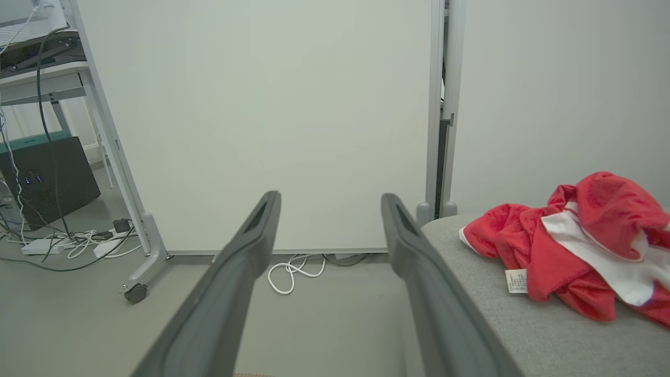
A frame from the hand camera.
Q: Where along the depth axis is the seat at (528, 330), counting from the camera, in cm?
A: I'd estimate 24.5 centimeters.
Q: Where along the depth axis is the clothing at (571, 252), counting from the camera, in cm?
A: I'd estimate 25.6 centimeters.
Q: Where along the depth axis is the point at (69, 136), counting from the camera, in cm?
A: I'd estimate 174.3 centimeters.
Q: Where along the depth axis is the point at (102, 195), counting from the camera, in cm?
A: I'd estimate 196.7 centimeters.
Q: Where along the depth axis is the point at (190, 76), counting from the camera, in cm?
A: I'd estimate 71.6 centimeters.
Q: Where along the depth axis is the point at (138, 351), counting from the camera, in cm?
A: I'd estimate 65.4 centimeters.
